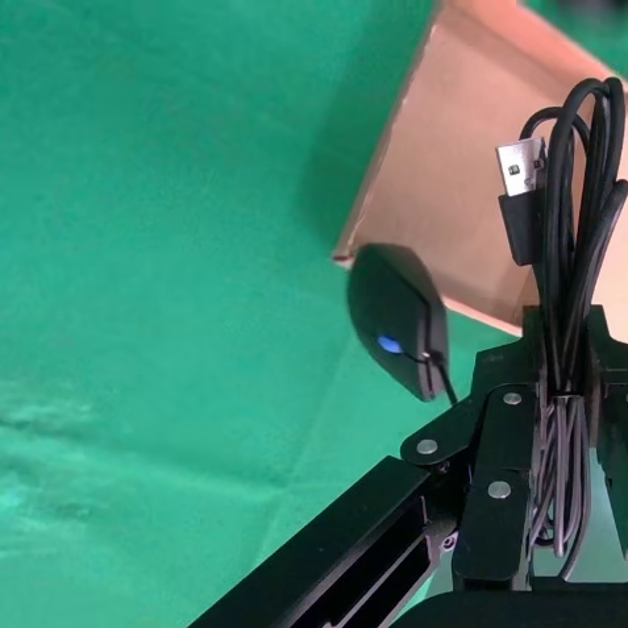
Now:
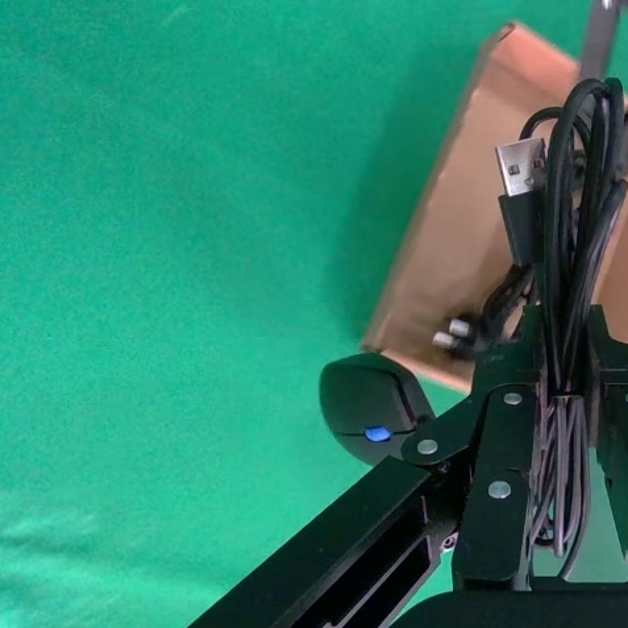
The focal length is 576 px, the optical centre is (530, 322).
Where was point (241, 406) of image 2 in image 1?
[222, 318]
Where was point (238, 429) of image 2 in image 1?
[219, 339]
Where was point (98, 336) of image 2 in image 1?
[93, 245]
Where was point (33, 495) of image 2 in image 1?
[34, 385]
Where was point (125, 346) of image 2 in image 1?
[118, 257]
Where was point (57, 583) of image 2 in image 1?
[55, 465]
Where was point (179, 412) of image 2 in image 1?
[166, 320]
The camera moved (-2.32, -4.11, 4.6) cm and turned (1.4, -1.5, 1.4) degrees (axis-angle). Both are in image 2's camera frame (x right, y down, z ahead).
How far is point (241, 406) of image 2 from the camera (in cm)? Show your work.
In image 1: (222, 318)
Lens distortion: small
Corrected for the turn = (222, 318) rotated by (-1.4, 1.5, -1.4) degrees = (241, 339)
Shift in y = 339 − 406 = -67 px
Pixels from centre = 339 − 322 = 17 px
Depth = (focal length × move down − pixels from centre × move ahead) ÷ shift = (576 × (-4.11) − 17 × 4.6) ÷ (-67) = (-2367.36 − 78.2) ÷ (-67) = -2445.56 ÷ (-67) = 36.5 cm
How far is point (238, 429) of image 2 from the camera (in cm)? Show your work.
In image 1: (219, 339)
Lens distortion: small
Corrected for the turn = (219, 339) rotated by (-1.4, 1.5, -1.4) degrees = (239, 360)
Shift in y = 360 − 429 = -69 px
Pixels from centre = 360 − 322 = 38 px
Depth = (focal length × move down − pixels from centre × move ahead) ÷ shift = (576 × (-4.11) − 38 × 4.6) ÷ (-69) = (-2367.36 − 174.8) ÷ (-69) = -2542.16 ÷ (-69) = 36.8 cm
